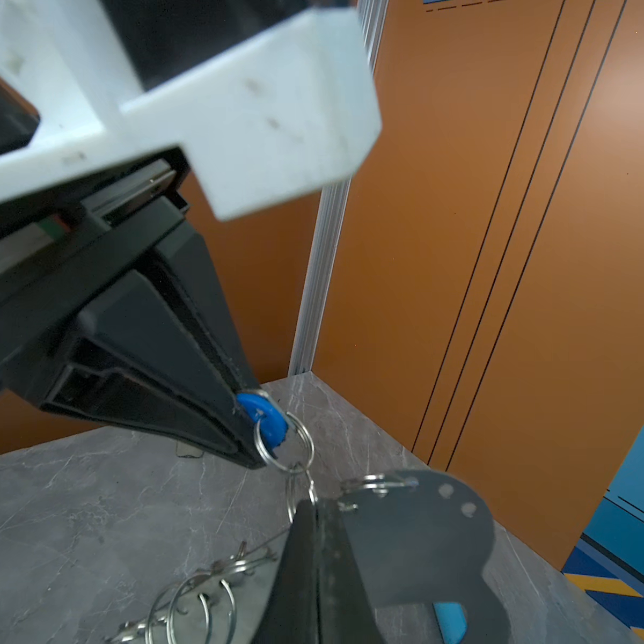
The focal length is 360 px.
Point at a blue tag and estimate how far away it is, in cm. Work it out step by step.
Pixel: (262, 412)
Opposite edges: (252, 393), (282, 442)
Span in the image = √((282 − 252)² + (442 − 393)²) = 57 px
Physical span ≈ 2.0 cm
Depth = focal length × physical span ÷ span in the image = 360 × 2.0 ÷ 57 = 12.6 cm
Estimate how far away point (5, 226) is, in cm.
8.2
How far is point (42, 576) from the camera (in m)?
0.405
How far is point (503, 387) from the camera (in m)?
0.599
